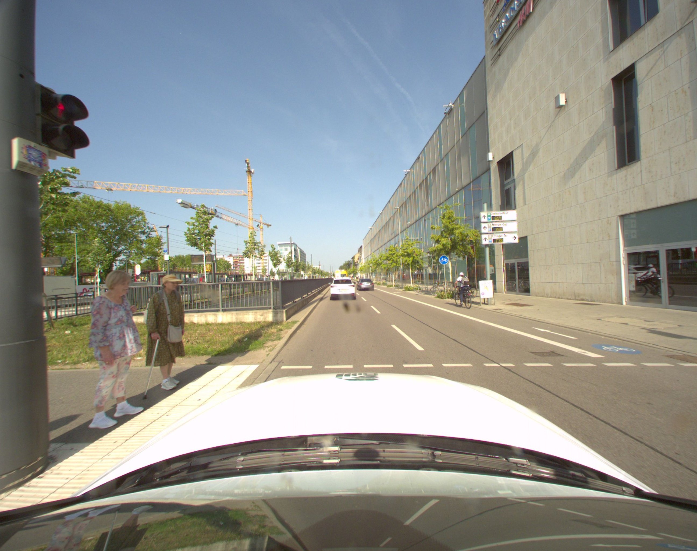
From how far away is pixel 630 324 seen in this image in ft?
24.9

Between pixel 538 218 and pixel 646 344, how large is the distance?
34.5ft

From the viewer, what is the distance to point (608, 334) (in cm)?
689

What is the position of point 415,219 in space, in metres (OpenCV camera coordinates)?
(9.07, -7.79, 38.17)

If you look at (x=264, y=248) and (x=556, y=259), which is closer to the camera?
(x=556, y=259)

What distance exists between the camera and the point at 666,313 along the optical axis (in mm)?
8483

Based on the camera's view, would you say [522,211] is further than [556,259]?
Yes

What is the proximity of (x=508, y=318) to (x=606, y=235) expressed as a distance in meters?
5.86

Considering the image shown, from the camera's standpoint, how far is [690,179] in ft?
27.2

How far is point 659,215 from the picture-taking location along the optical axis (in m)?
9.25

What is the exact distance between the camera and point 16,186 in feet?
6.69

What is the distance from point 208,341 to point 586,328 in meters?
10.4

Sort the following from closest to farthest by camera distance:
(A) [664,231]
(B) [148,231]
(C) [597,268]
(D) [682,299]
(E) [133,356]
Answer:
(E) [133,356] → (A) [664,231] → (C) [597,268] → (D) [682,299] → (B) [148,231]

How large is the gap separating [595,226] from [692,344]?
7.49 meters

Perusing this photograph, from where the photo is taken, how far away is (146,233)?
55.1 metres

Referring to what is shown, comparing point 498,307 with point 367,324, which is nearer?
point 367,324

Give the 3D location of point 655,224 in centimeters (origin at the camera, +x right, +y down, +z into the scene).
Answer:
(1085, -175, 938)

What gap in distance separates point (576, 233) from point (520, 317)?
5916 mm

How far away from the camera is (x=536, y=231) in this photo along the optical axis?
14.8m

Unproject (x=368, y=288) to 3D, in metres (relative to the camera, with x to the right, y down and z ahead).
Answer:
(1.71, 1.61, 29.11)

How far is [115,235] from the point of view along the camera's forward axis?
50.7m

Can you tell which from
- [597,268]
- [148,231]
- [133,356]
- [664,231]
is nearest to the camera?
[133,356]

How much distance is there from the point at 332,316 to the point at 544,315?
26.9 ft
